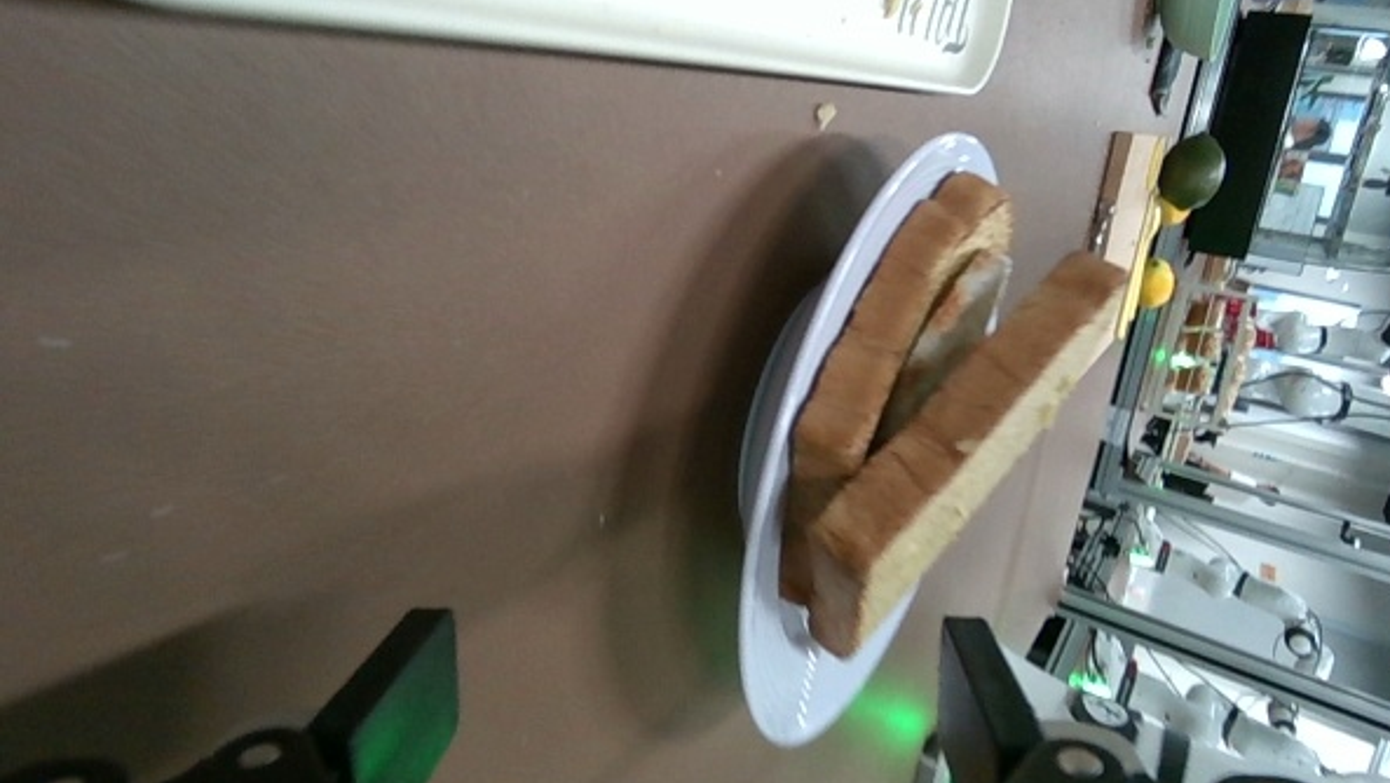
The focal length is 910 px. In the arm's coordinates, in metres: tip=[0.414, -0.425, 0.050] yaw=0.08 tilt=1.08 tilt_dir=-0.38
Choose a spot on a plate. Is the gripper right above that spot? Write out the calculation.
Plate: pixel (786, 645)
Spot straight below the gripper: (473, 564)
Offset right in the image ~ 0.089 m
Offset up in the image ~ -0.093 m
Image right, in the arm's axes = (cos(yaw), sin(yaw)) = (cos(0.08), sin(0.08)) = (0.997, 0.080)
Image up, in the arm's axes = (-sin(yaw), cos(yaw)) = (-0.080, 0.997)
Move = offset right * image right + offset up * image up = 0.089 * (0.997, 0.080) + (-0.093) * (-0.080, 0.997) = (0.096, -0.086) m
Goal = tip + move = (0.414, -0.425) + (0.096, -0.086) = (0.510, -0.511) m
Distance to move = sqrt(0.096**2 + (-0.086)**2) = 0.129 m
Lined up (within 0.02 m)? 0.129 >= 0.02, so no
